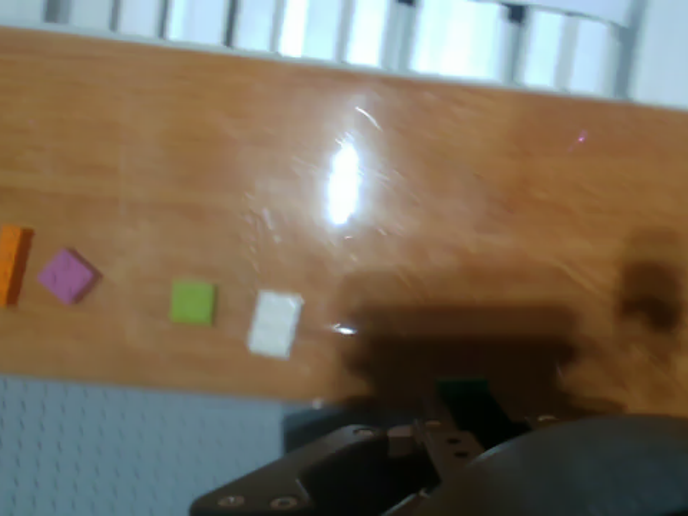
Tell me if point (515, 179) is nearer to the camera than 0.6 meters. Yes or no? yes
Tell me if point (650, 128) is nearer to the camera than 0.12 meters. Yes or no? no
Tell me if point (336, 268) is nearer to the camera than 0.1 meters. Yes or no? no
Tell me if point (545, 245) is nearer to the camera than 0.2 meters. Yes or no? no
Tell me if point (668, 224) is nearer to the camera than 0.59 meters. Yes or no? yes
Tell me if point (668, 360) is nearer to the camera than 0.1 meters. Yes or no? no
